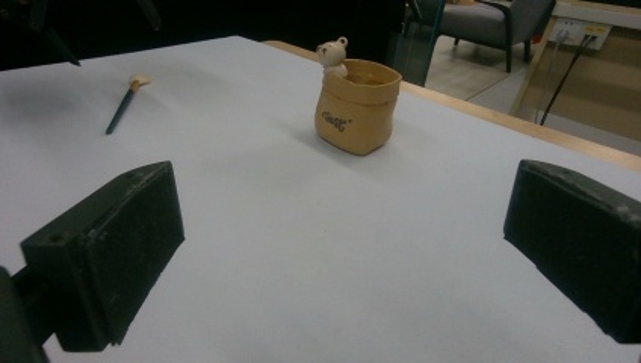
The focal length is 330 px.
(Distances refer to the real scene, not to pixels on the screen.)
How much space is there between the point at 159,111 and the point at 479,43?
3.237 meters

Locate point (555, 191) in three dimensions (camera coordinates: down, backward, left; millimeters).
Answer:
(2, -74, -54)

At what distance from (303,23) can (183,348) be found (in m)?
1.133

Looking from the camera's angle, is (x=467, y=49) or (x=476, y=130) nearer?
(x=476, y=130)

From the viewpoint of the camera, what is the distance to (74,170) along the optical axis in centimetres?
29.9

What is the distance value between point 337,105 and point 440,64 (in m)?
3.131

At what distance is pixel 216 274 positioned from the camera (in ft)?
0.709

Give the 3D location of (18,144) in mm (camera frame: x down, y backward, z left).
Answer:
(-37, -330, 304)

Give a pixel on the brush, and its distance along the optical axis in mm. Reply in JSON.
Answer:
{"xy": [124, 102], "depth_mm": 411}

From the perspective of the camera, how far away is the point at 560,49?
4.188ft

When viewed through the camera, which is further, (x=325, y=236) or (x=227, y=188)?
(x=227, y=188)

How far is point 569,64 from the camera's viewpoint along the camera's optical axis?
4.190ft

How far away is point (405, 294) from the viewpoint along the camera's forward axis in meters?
0.212

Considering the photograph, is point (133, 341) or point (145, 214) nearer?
point (145, 214)

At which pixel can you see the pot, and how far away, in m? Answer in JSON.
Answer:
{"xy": [356, 105], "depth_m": 0.314}

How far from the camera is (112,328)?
0.060 m

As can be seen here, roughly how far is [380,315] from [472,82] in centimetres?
290.8

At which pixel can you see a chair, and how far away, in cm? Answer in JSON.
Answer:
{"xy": [492, 18], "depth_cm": 278.7}

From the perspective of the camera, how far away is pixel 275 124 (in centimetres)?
39.5

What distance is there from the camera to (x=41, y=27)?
328mm
